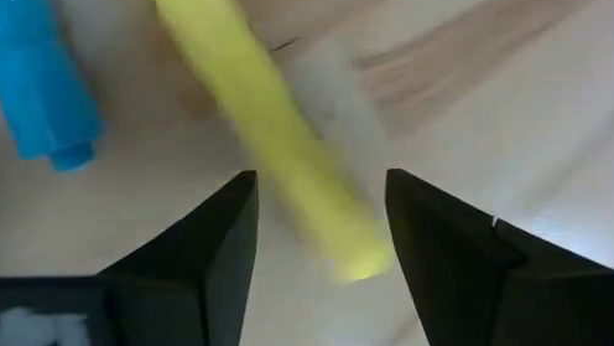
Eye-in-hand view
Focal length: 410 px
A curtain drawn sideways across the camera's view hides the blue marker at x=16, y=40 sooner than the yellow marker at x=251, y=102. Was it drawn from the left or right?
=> left
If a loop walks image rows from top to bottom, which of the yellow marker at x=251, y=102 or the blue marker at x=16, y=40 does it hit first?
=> the blue marker
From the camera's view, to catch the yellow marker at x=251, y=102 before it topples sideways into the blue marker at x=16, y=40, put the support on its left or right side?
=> left
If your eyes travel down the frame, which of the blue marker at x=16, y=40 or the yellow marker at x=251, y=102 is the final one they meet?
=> the yellow marker
